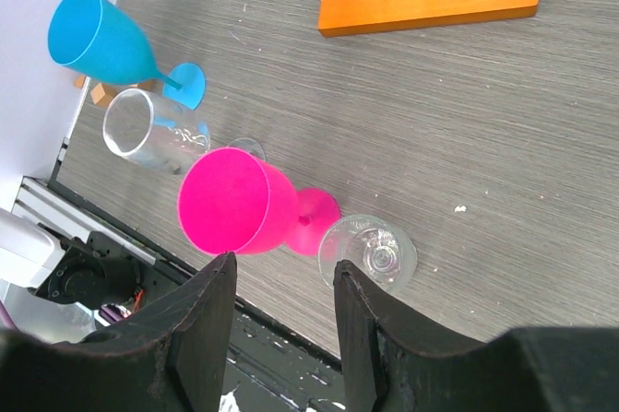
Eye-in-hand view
### Give the horizontal offset in the image from the fingertips to the pink cup. Use inches.
1.7 to the left

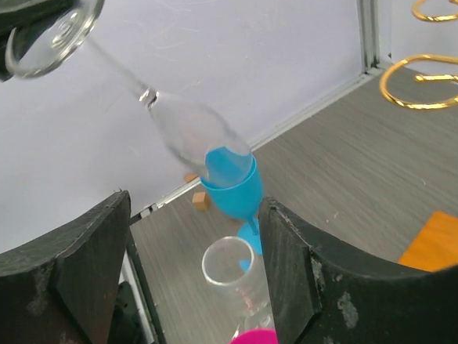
### Give the horizontal offset in the image from the fingertips to the pink cup. Use inches.
2.4 to the right

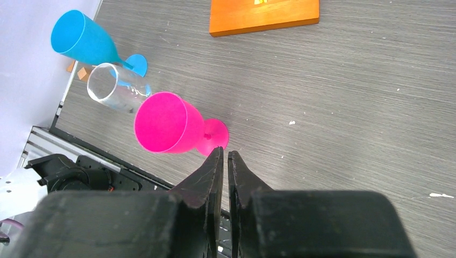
### Give the horizontal offset in the image from the fingertips to the pink goblet. Use inches.
3.4 to the left

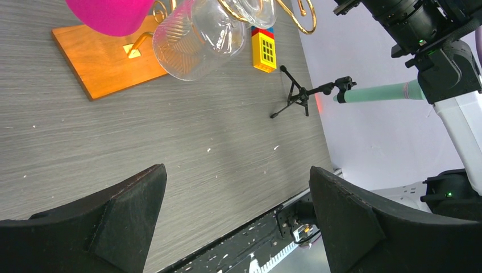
### Give the horizontal offset in the image from the fingertips to the pink cup. Use inches.
4.9 to the left

